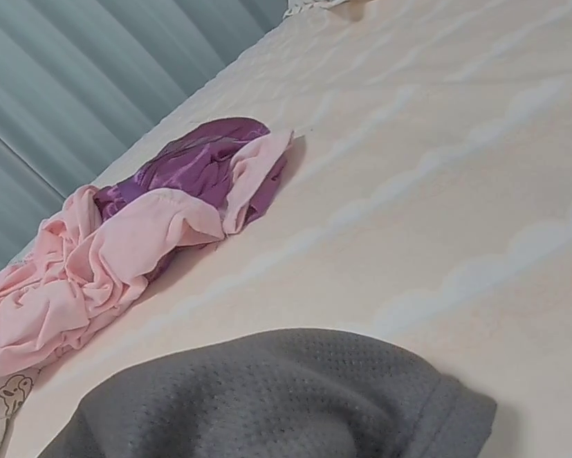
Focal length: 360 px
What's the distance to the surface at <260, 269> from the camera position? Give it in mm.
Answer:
It's about 207 millimetres away.
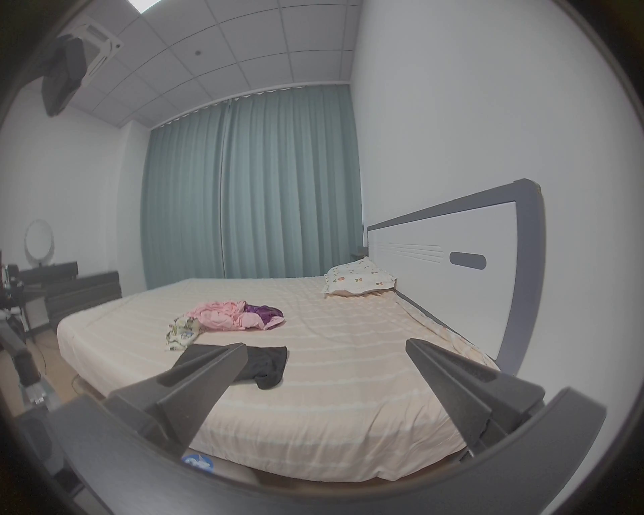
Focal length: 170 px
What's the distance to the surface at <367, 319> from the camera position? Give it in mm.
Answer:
It's about 701 millimetres away.
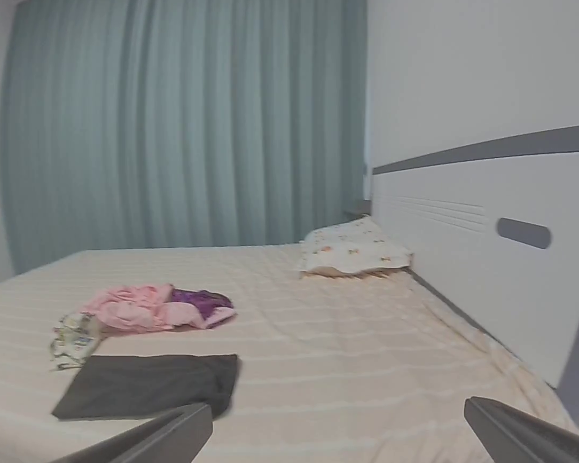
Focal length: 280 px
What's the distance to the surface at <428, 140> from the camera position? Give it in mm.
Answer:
It's about 880 millimetres away.
